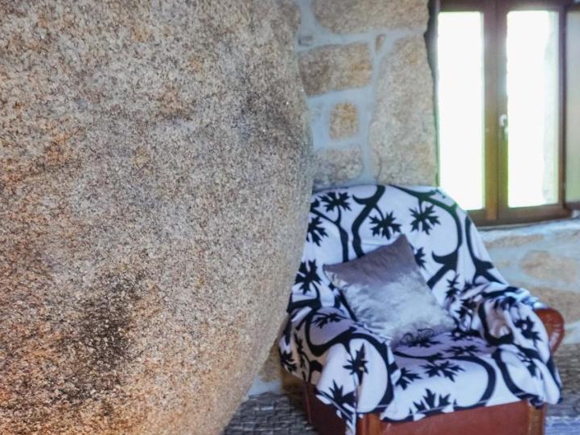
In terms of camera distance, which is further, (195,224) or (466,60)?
(466,60)

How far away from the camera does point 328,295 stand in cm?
232

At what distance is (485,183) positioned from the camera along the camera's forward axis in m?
3.13

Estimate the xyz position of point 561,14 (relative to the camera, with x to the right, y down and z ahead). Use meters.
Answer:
(1.28, -0.96, 3.15)

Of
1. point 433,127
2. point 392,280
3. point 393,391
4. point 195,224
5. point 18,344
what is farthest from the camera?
point 433,127

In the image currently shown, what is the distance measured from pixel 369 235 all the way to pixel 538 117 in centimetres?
129

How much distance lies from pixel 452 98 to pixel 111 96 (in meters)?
2.48

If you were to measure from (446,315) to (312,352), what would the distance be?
0.59 meters

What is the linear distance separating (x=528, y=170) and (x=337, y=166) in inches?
42.6

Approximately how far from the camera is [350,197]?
255 centimetres

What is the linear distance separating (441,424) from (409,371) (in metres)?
0.19

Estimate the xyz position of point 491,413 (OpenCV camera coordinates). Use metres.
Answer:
(0.62, 0.60, 2.06)

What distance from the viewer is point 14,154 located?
2.37ft

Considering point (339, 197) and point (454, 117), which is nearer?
point (339, 197)

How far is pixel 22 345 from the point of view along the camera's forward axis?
28.1 inches

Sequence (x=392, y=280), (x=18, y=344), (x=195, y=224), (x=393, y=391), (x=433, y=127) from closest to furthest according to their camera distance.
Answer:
(x=18, y=344)
(x=195, y=224)
(x=393, y=391)
(x=392, y=280)
(x=433, y=127)

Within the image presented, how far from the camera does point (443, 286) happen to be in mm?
2501

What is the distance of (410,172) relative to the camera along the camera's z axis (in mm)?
2842

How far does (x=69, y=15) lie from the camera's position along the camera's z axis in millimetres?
764

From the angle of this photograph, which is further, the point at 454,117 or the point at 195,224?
the point at 454,117

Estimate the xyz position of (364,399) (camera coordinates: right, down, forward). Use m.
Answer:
(0.21, 0.51, 1.87)

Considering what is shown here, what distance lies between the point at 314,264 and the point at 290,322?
245 millimetres

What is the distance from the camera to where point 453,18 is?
300 cm
